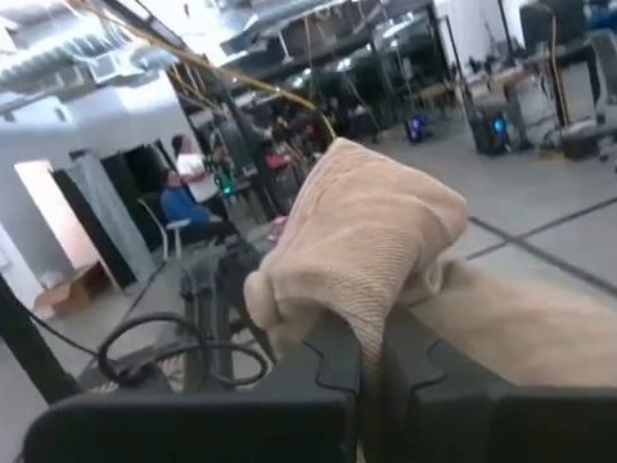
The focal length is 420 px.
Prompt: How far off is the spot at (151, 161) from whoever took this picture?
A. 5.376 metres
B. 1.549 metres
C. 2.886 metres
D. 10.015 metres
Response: A

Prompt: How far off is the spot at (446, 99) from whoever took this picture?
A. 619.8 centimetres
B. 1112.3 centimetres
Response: A

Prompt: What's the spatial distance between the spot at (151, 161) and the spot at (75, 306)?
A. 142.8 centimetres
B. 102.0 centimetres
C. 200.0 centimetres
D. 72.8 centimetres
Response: C

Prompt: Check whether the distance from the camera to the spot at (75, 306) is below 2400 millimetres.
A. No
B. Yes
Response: A

